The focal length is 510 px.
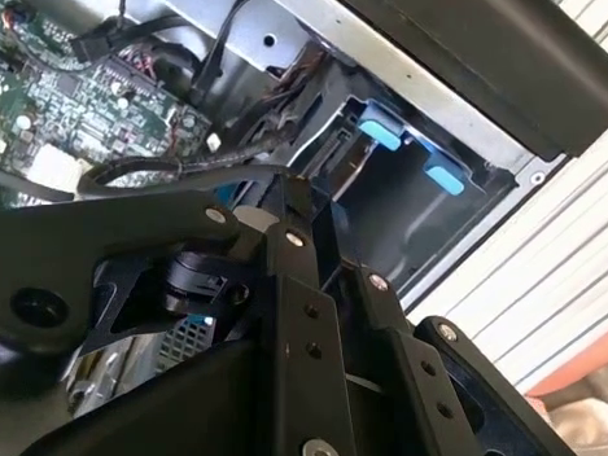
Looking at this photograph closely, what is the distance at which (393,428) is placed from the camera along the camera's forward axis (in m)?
0.084

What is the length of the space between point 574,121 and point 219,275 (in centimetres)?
13.3

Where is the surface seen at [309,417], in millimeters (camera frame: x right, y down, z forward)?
(1, 26, 69)

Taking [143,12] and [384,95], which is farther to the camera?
[143,12]

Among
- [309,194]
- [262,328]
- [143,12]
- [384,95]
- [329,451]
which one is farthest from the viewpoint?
[143,12]

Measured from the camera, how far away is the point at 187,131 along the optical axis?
1.062 ft

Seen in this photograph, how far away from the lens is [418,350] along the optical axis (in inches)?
3.78

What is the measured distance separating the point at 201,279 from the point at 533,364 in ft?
1.501

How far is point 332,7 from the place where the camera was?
151mm

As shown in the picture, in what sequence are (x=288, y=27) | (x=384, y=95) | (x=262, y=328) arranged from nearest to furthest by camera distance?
(x=262, y=328) < (x=384, y=95) < (x=288, y=27)

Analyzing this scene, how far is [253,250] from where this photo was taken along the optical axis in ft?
0.368

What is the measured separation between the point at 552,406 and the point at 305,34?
0.636 m

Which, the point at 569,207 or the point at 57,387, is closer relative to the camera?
the point at 57,387

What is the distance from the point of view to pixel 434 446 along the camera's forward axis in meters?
0.075

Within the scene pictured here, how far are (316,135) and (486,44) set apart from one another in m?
0.064

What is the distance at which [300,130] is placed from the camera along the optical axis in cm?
21.5

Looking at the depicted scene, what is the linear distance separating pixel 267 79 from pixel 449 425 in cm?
27.4

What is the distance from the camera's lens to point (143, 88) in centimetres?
30.5

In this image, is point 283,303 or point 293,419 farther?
point 283,303

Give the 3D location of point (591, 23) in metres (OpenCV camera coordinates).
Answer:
(0.178, -0.126, 0.321)

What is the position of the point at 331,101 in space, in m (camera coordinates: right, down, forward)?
(0.010, -0.048, 0.194)

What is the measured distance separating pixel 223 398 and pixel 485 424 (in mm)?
58

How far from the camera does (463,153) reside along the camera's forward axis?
19.2cm
